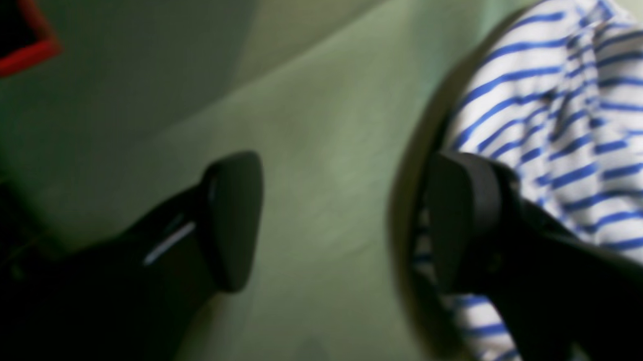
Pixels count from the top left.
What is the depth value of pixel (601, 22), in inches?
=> 9.4 inches
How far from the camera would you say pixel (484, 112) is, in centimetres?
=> 19.8 centimetres
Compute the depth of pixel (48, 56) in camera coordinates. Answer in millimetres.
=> 171 millimetres
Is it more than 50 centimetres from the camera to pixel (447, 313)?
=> nope
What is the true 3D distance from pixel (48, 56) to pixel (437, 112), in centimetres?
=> 21.7 centimetres
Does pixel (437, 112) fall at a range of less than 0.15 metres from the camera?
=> nope
